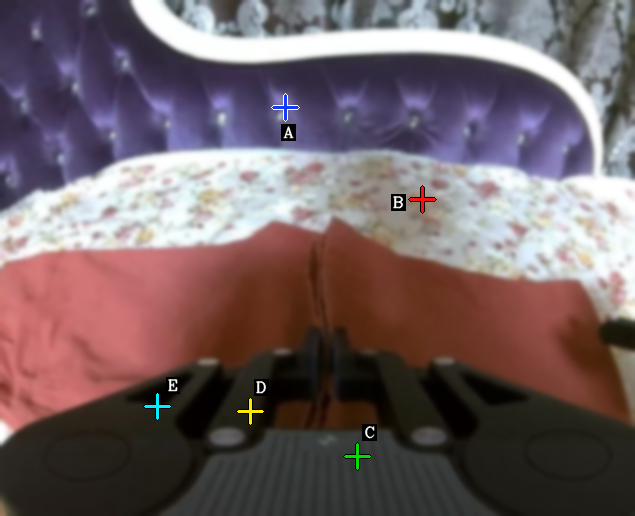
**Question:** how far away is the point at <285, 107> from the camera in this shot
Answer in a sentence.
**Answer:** The camera is separated from the point at <285, 107> by 477 mm.

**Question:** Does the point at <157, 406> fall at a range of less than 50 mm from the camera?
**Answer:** no

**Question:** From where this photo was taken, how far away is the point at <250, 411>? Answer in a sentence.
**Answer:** The point at <250, 411> sits 70 mm from the camera.

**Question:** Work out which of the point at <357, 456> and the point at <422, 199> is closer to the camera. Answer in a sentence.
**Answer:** When the point at <357, 456> and the point at <422, 199> are compared by distance to the camera, the closer is the point at <357, 456>.

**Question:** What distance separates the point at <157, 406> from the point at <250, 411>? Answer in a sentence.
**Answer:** The direct distance between the point at <157, 406> and the point at <250, 411> works out to 22 mm.

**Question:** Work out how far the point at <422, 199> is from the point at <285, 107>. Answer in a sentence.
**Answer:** Taking depth into account, the point at <422, 199> and the point at <285, 107> are 247 mm apart.

